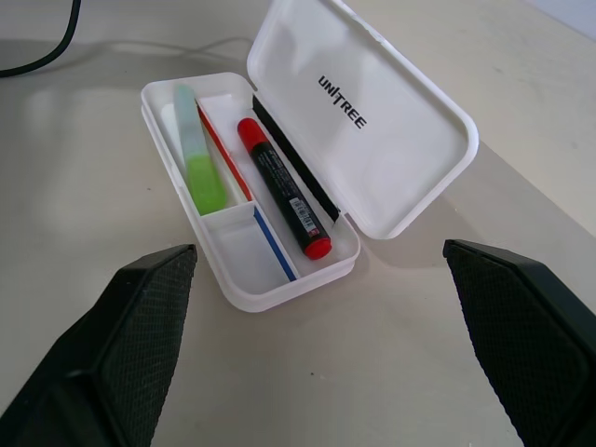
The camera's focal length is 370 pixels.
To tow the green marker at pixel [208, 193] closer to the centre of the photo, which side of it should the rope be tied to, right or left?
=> right
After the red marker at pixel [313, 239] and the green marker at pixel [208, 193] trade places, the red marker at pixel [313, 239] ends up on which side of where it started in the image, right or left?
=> left
